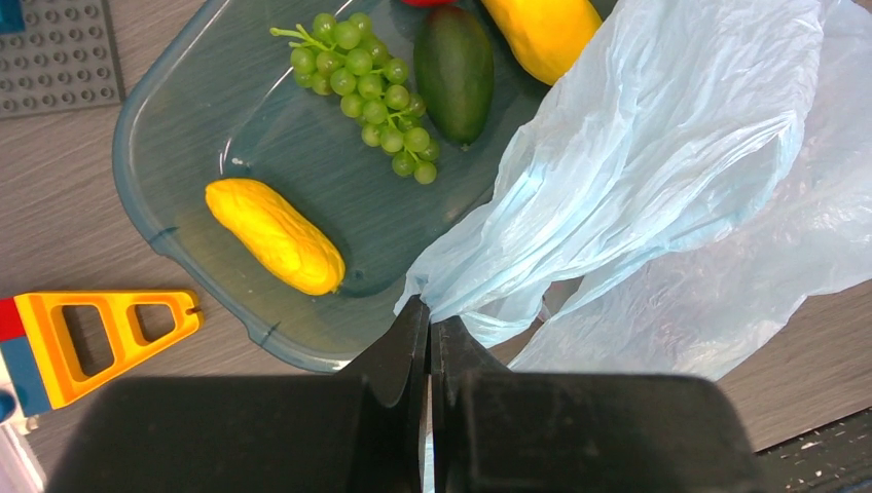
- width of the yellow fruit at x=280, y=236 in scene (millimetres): 46
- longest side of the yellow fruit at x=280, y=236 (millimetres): 120
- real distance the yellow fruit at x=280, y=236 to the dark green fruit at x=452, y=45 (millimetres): 186
